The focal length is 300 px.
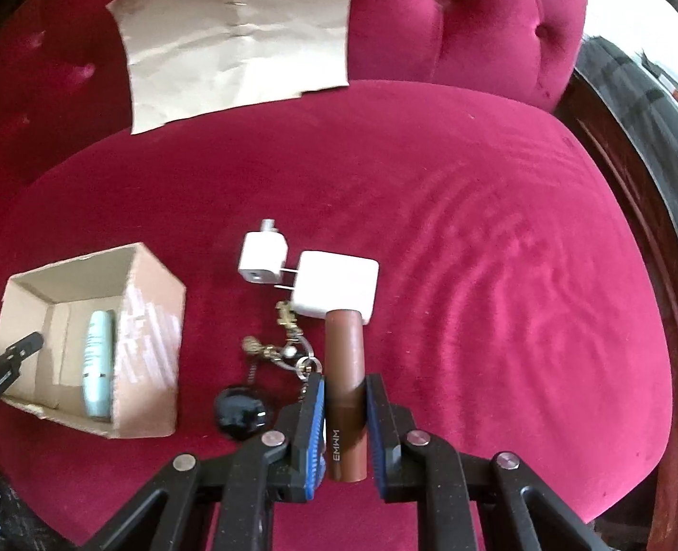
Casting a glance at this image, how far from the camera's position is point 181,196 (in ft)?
0.827

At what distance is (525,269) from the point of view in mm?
226

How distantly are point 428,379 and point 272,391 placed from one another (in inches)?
4.23

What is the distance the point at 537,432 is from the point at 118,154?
22.03 inches

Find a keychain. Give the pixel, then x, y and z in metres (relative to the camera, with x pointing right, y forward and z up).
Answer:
(284, 347), at (-0.037, 0.189, -0.048)

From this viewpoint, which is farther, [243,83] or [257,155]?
[243,83]

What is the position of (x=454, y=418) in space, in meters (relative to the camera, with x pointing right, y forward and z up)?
(0.081, 0.176, -0.098)

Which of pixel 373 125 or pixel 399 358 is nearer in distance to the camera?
pixel 399 358

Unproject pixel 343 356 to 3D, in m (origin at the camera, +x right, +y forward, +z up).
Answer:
(0.002, 0.112, -0.031)

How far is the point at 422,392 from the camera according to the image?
18.4 cm

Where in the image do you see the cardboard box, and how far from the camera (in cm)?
[152,338], 15.5 cm

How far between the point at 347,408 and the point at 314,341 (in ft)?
0.315

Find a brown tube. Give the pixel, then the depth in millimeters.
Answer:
[346,386], 107 millimeters

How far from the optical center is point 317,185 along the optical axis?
0.252m

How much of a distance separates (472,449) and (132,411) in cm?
22.1

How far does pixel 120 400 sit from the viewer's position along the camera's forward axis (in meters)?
0.112

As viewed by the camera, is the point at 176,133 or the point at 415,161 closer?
the point at 415,161

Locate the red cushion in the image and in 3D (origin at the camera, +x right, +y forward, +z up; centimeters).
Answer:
(494, 309), at (12.4, 21.0, -2.5)

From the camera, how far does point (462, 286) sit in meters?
0.216

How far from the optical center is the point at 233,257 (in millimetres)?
224

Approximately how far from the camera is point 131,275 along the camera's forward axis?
0.462ft
